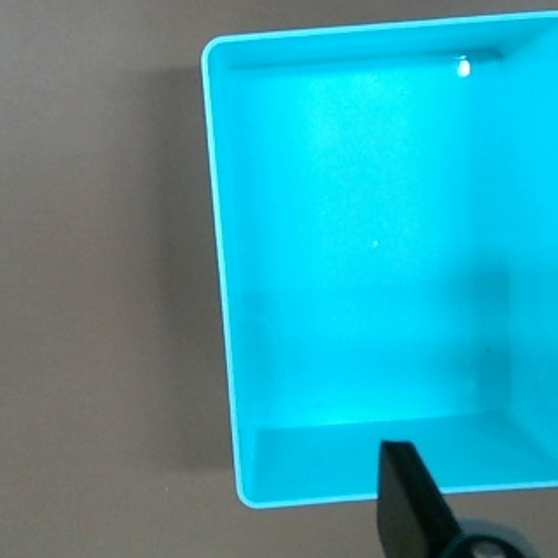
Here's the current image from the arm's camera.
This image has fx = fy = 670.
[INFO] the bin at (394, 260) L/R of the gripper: right
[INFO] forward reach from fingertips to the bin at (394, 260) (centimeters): 37
